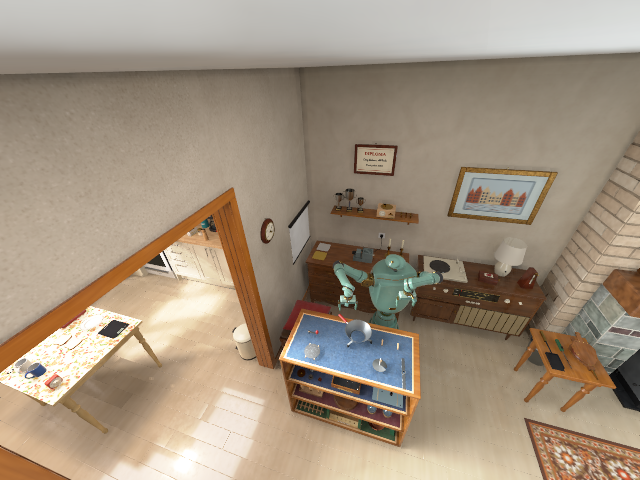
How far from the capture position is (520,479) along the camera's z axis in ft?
6.626

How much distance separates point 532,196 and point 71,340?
460.0 cm

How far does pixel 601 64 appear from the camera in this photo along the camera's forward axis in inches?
73.25

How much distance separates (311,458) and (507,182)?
311.7cm

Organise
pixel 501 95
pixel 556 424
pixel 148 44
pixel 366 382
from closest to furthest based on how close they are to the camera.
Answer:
pixel 148 44
pixel 366 382
pixel 501 95
pixel 556 424

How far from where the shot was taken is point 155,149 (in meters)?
1.122

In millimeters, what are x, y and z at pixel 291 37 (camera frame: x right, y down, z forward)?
(-18, -131, 163)

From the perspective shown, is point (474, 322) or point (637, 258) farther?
point (474, 322)

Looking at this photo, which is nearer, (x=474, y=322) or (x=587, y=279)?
(x=587, y=279)

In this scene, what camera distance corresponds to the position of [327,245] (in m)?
3.398

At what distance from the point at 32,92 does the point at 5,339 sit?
2.398 feet

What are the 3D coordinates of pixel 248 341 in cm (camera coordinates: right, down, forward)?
(-78.4, 111.2, 275.3)

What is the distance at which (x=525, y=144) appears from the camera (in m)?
2.256

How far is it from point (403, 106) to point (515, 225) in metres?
1.721

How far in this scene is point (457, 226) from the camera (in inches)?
112.26

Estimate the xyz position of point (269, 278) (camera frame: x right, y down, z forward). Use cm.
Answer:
(-49.1, 37.4, 244.1)

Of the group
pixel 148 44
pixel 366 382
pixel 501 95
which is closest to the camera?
pixel 148 44

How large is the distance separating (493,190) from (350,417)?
2.619m

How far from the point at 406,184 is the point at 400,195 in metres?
0.142

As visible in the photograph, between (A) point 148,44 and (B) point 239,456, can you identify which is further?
(B) point 239,456

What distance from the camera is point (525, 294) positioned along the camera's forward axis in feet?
8.442

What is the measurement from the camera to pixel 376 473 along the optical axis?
2.080 metres

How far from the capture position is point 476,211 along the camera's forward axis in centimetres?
269.1
